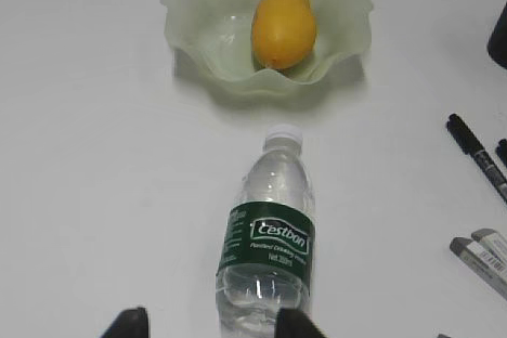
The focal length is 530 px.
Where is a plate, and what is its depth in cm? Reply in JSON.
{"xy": [198, 30], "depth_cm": 56.9}
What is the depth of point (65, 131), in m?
0.499
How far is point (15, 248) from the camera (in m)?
0.418
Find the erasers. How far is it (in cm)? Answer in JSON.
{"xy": [499, 264], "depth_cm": 38.4}
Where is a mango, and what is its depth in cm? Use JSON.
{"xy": [284, 27], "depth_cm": 50.6}
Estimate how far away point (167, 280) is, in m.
0.398
